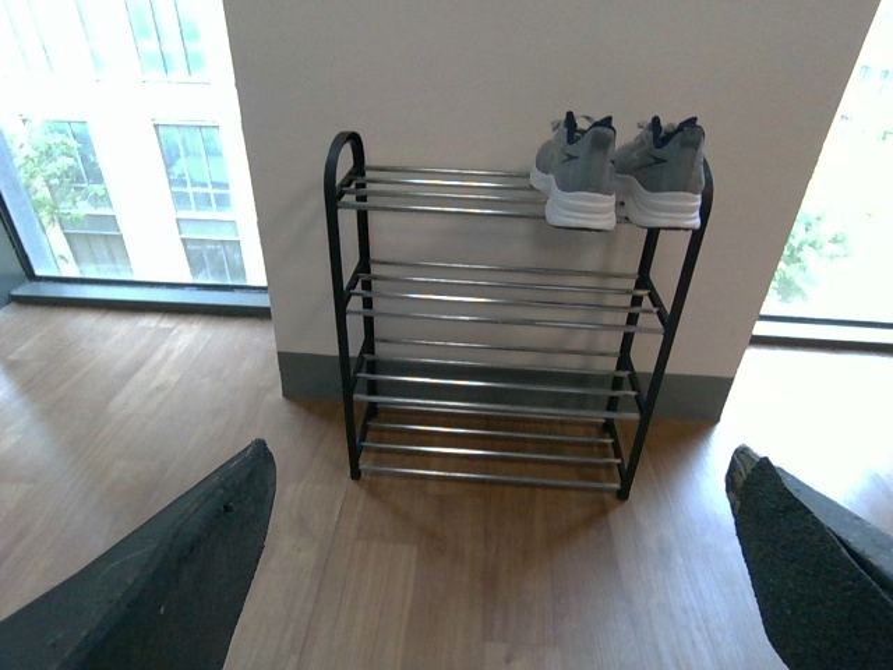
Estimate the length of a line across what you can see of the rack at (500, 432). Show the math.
True span ≈ 49.4 cm
Edges: (335, 303), (676, 333)
Span in the image = √((676 − 335)² + (333 − 303)²) = 342 px
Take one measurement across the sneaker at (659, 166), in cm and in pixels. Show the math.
True span ≈ 12.3 cm
Edges: (659, 119), (659, 226)
Span in the image = 226 − 119 = 107 px
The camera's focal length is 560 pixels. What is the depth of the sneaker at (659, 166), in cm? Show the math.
Depth = focal length × true span / span in the image = 560 × 12.3 / 107 = 64.4 cm
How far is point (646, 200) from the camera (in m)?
0.649
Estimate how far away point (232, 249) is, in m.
1.488
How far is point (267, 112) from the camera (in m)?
0.835
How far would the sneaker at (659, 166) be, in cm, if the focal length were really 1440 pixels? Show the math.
Depth = focal length × true span / span in the image = 1440 × 12.3 / 107 = 165.5 cm
